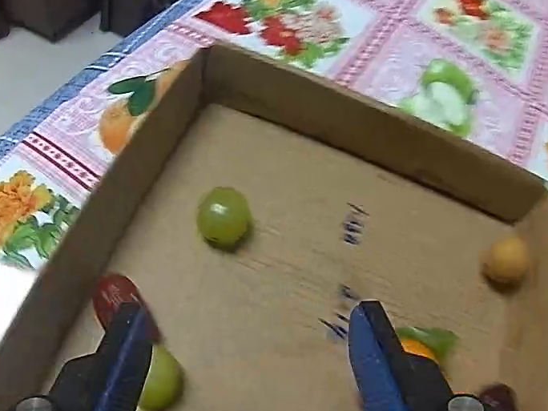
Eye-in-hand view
Input: Moving the shallow cardboard box located at 368,204 horizontally to reach the smaller green grape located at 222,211: right or left?
A) right
B) left
Output: B)
Input: The tan round fruit located at 506,259: which way does the smaller green grape have to move to get there, right or left?
A) left
B) right
Output: B)
Input: Is the smaller green grape narrow enough to fit in the gripper, which opens to 5 cm?
A) No
B) Yes
Output: B)
